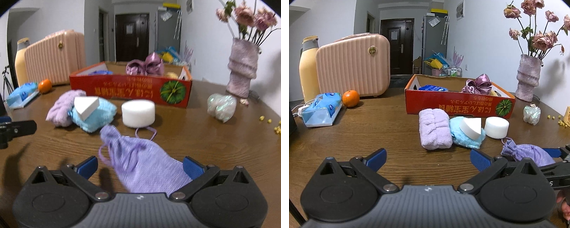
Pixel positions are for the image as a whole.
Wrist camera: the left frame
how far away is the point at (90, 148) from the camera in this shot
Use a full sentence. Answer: The camera sees the point at (90, 148) at a depth of 0.189 metres.
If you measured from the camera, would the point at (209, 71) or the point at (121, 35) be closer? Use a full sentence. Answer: When the point at (209, 71) and the point at (121, 35) are compared by distance to the camera, the closer is the point at (209, 71).
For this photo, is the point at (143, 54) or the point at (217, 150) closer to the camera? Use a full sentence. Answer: In the depth comparison of the point at (143, 54) and the point at (217, 150), the closer one is the point at (217, 150).
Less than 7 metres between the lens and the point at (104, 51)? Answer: yes
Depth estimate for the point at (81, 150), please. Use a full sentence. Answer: From where the picture was taken, the point at (81, 150) is about 0.183 metres away.
